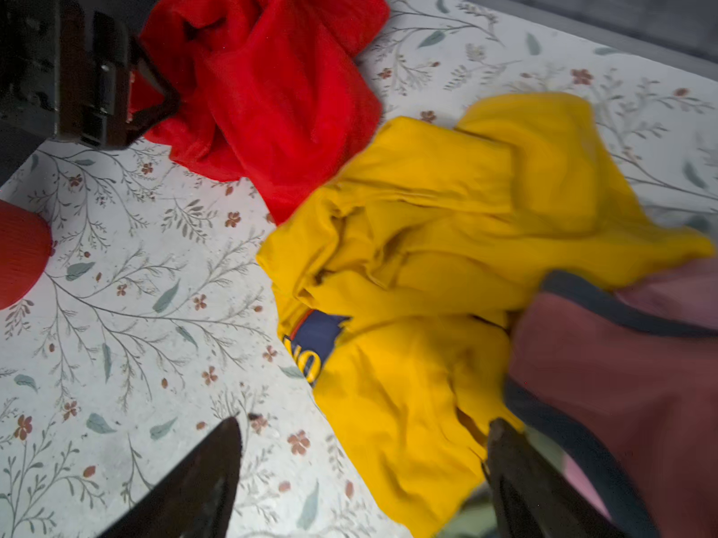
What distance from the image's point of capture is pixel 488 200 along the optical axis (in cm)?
17.7

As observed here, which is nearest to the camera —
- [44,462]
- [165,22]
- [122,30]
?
[122,30]

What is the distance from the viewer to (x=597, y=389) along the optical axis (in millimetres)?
139

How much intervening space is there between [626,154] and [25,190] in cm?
62.3

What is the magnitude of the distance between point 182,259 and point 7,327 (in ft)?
0.625

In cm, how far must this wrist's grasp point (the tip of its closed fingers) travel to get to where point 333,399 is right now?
12.1

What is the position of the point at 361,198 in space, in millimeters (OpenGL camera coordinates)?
(1, 42, -192)

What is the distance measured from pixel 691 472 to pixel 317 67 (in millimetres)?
331

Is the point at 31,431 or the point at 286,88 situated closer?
the point at 286,88

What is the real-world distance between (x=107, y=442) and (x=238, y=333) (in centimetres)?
13.5

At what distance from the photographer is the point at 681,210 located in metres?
0.231

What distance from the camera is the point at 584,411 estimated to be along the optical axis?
0.472ft

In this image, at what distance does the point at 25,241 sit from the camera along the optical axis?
0.306 meters

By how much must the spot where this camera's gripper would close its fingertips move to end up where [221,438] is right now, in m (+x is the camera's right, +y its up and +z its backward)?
(-0.038, 0.006, 0.013)

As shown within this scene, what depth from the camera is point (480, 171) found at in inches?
7.17

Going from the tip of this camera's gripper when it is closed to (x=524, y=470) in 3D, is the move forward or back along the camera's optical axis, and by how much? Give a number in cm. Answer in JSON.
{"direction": "back", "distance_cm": 2.0}

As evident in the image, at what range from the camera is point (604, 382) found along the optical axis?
0.137 meters

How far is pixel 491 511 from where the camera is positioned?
19.1cm

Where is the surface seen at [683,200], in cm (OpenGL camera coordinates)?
(25.7, 5.1, -23.3)

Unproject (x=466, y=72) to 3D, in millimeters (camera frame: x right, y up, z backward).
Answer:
(108, 186, -299)

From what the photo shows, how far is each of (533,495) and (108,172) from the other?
44.6cm

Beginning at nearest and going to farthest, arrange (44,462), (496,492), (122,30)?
1. (496,492)
2. (122,30)
3. (44,462)

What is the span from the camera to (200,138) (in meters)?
0.260

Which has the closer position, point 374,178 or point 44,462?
point 374,178

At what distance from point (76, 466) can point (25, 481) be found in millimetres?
49

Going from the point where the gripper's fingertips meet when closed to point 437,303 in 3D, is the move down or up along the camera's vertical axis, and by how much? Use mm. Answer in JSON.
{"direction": "up", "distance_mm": 30}

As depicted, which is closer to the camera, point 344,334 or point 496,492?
point 496,492
